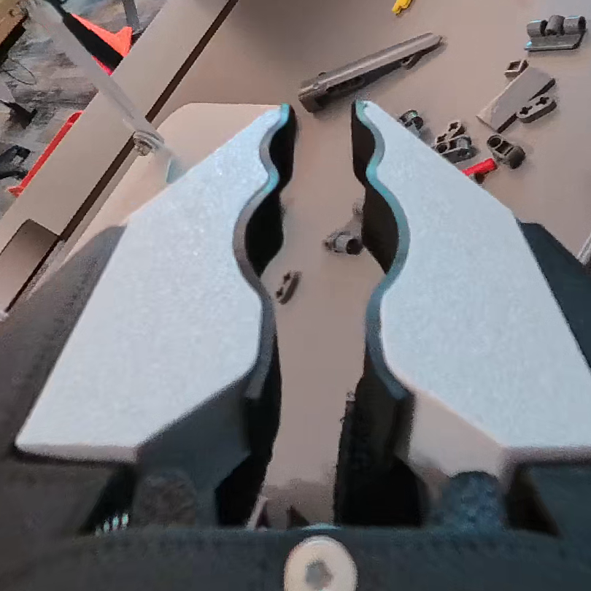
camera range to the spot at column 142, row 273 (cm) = 9
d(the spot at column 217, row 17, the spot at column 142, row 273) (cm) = 49
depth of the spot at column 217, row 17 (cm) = 51
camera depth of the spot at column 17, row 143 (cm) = 368
